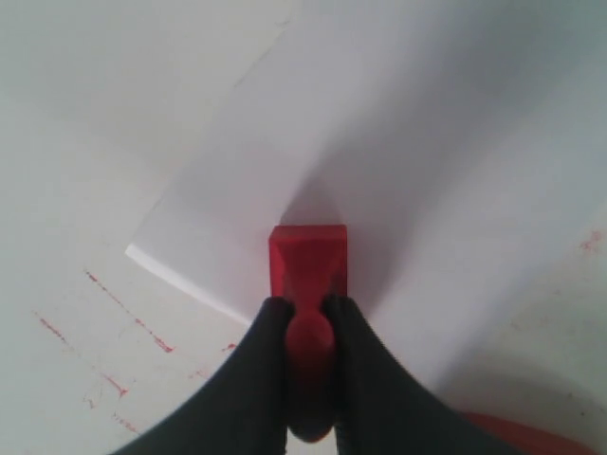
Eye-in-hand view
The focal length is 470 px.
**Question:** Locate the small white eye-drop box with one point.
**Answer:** I don't see the small white eye-drop box anywhere in the frame.

**Question:** how far is it the spot at 356,139 to the red stamp at pixel 308,261
[meters] A rough figure will do.
**Answer:** I'd say 0.04 m.

**Question:** Length of the straight line joining the white paper at pixel 379,142 and the spot at 525,216 in meters? A rough figure will do.
**Answer:** 0.04 m

